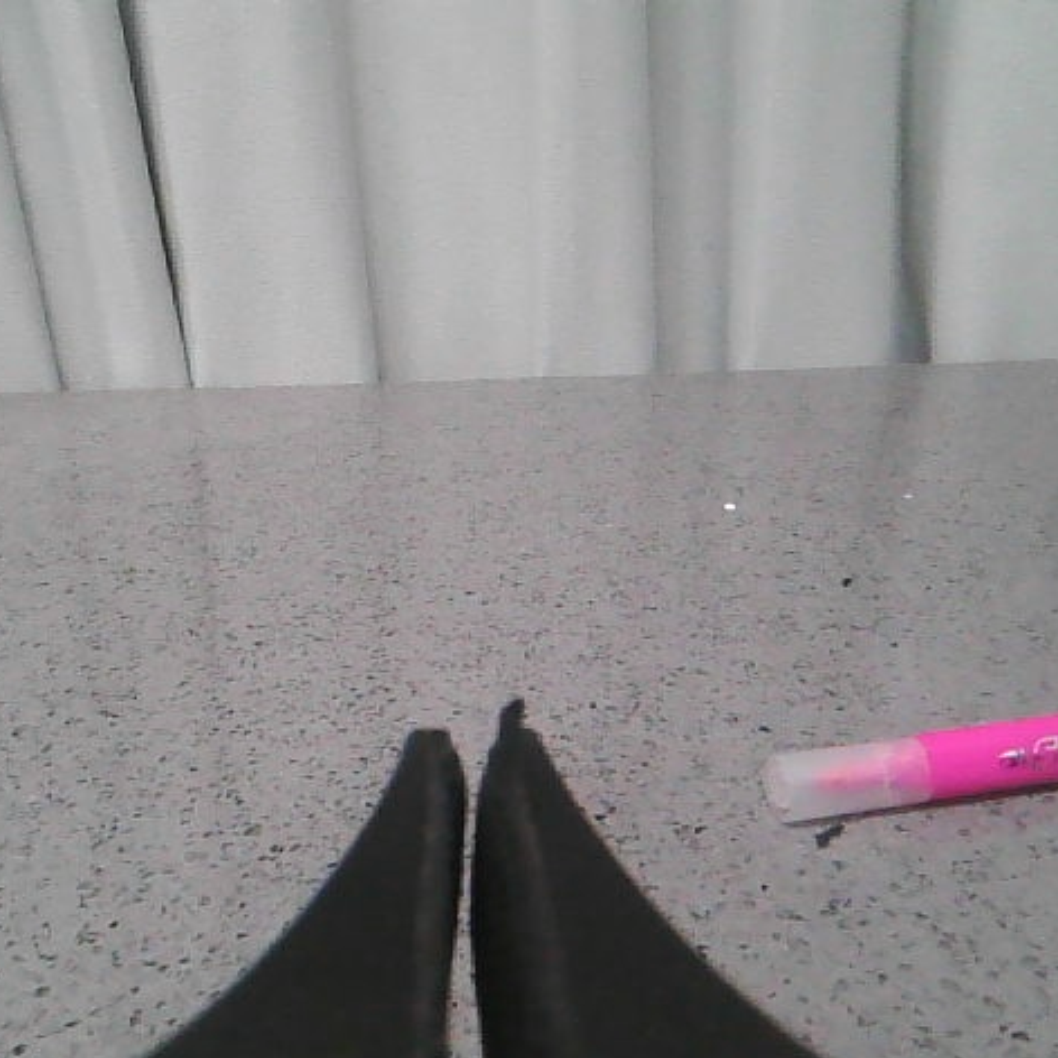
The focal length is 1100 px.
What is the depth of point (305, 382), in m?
0.633
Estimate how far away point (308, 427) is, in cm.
55.9
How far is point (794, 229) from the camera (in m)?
0.602
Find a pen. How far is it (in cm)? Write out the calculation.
Position in the image: (1007, 754)
Edges: (973, 727), (983, 796)
Apparent size = √((983 − 973)² + (796 − 727)²) = 70 px
Actual size ≈ 1.6 cm
Distance from the camera = focal length × actual size ÷ apparent size = 1100 × 1.6 ÷ 70 = 25.1 cm
